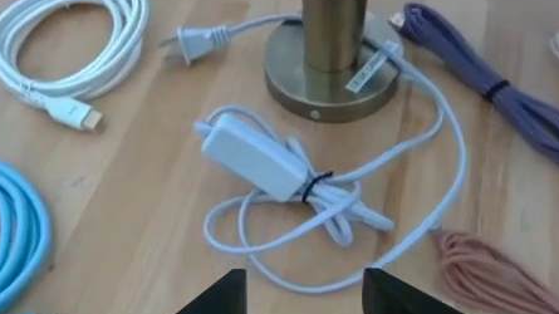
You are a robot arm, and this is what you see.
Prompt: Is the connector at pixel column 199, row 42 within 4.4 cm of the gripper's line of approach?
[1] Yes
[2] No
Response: [2]

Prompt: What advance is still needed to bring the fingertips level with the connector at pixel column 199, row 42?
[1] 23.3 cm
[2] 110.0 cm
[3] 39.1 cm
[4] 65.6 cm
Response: [1]

